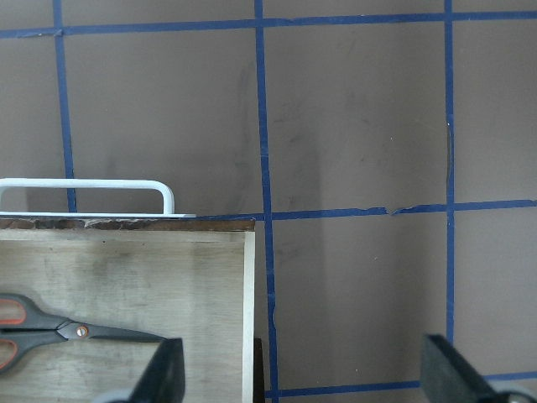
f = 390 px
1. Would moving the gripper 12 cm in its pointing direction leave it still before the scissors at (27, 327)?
yes
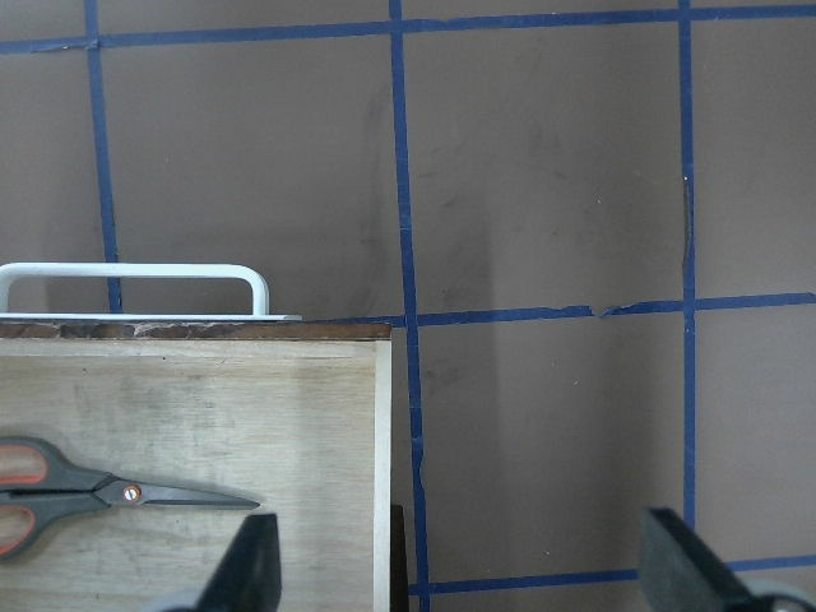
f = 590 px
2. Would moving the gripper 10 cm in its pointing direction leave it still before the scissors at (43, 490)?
yes
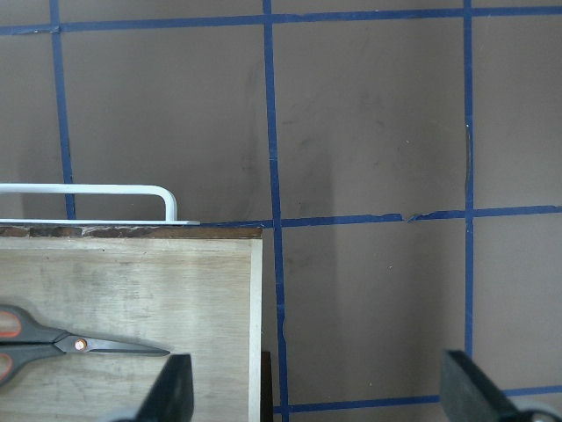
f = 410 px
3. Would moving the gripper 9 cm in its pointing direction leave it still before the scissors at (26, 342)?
yes
